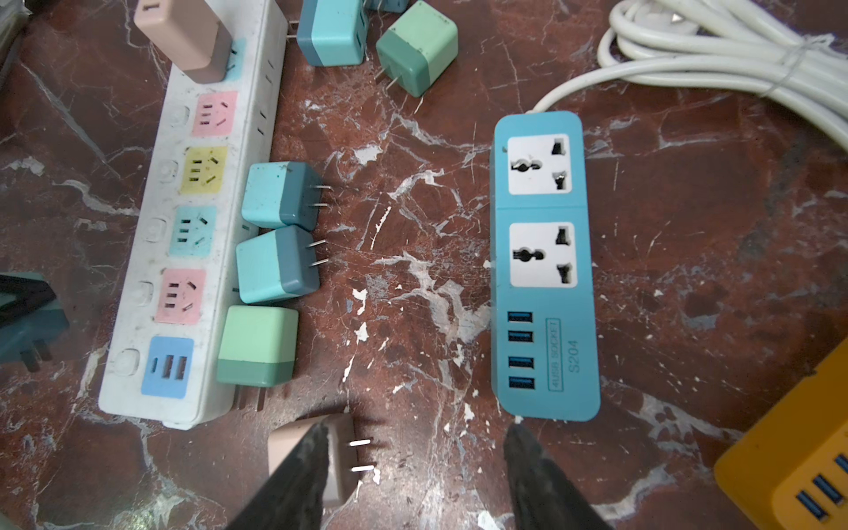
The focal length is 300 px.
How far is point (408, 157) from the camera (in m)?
0.222
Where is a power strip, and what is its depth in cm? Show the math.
Position in the image: (546, 383)
Edges: (543, 113), (545, 418)
Apparent size = √((545 − 543)² + (418 − 113)²) = 305 px
Real size ≈ 15.8 cm
Distance from the camera = focal length × real size ÷ apparent size = 300 × 15.8 ÷ 305 = 15.5 cm
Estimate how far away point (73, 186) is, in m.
0.273
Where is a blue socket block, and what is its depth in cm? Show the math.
Position in the image: (281, 192)
Edges: (245, 192), (320, 197)
Apparent size = √((320 − 245)² + (197 − 192)²) = 75 px
Real size ≈ 5.1 cm
Distance from the camera = focal length × real size ÷ apparent size = 300 × 5.1 ÷ 75 = 20.4 cm
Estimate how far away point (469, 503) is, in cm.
17.5
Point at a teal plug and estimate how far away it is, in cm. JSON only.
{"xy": [419, 47], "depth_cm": 20.5}
